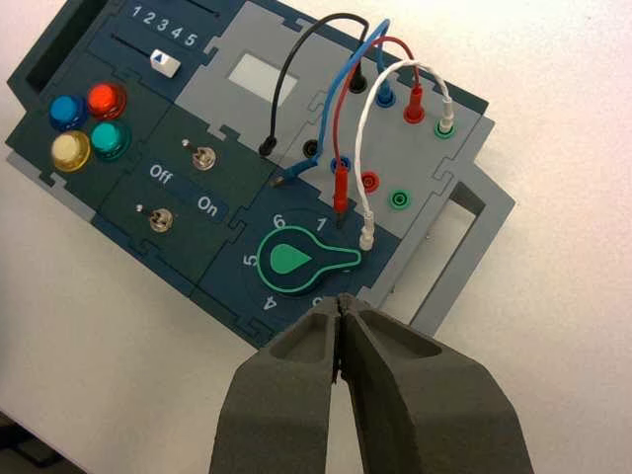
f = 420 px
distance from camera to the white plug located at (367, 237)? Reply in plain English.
It's roughly 24.2 cm from the lens.

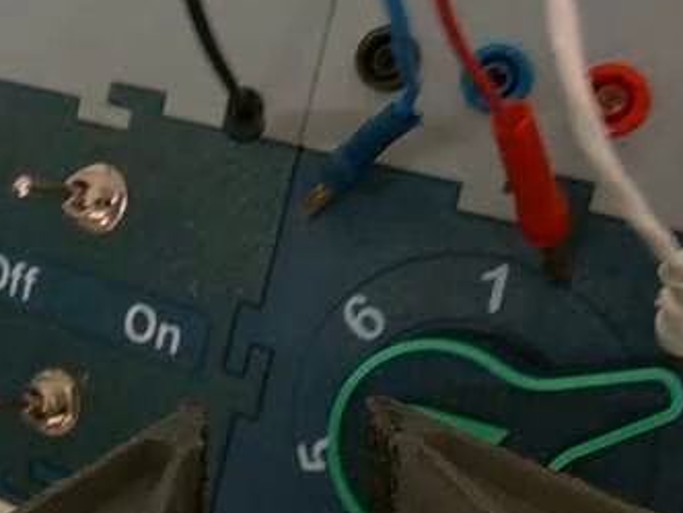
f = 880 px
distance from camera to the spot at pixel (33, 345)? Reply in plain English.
It's roughly 21.9 cm from the lens.

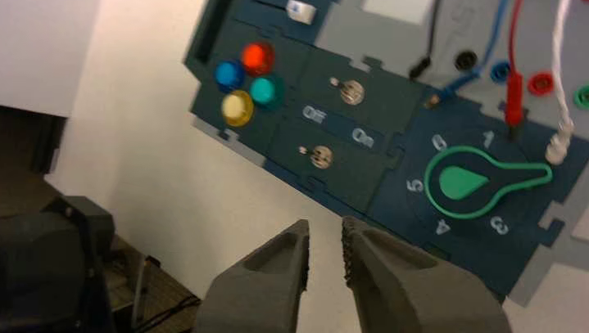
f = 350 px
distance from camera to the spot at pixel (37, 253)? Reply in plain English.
It's roughly 34.0 cm from the lens.

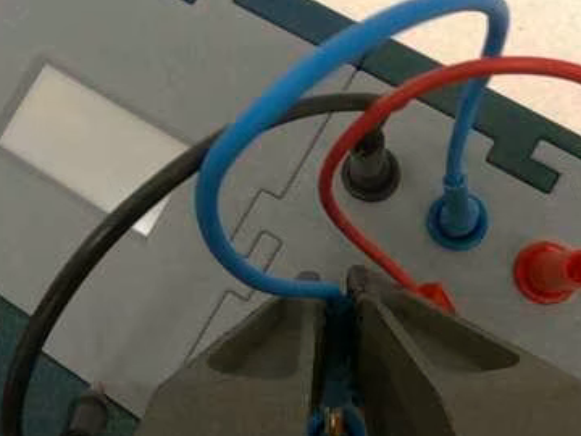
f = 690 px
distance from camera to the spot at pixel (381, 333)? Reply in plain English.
It's roughly 10.8 cm from the lens.

